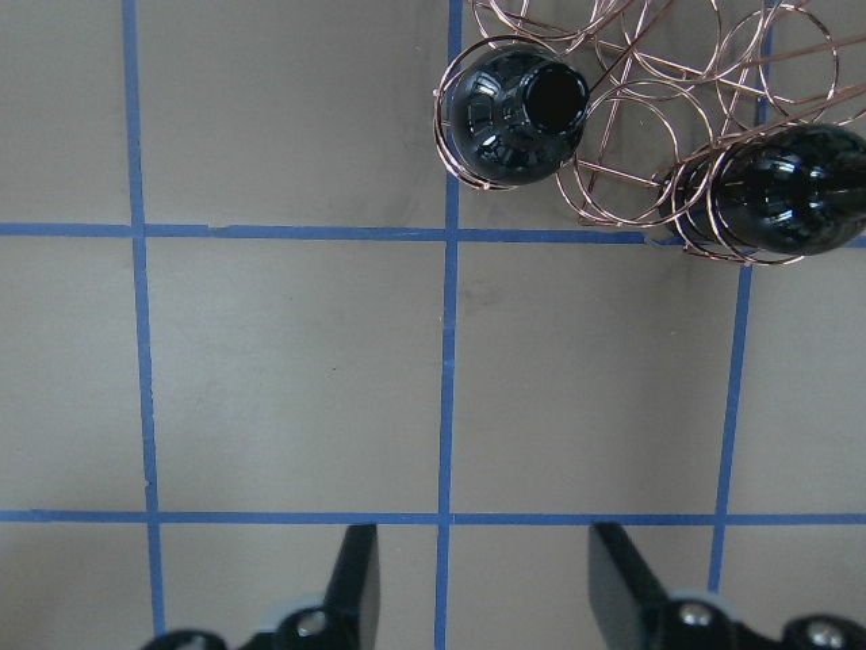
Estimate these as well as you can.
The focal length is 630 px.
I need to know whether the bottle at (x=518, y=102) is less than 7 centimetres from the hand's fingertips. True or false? False
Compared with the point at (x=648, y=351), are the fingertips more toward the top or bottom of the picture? Bottom
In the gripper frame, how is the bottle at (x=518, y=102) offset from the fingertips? Right by 2.0 centimetres, up by 13.3 centimetres, forward by 9.6 centimetres
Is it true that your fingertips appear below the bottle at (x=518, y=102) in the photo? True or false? True
